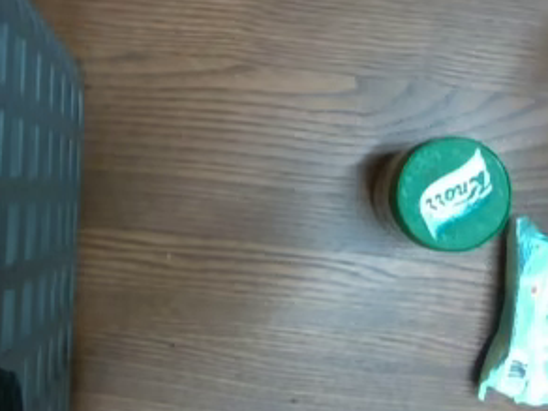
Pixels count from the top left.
[INFO] estimated width of the green-lidded jar: 0.07m
[INFO] lens-to-green-lidded jar distance: 0.34m
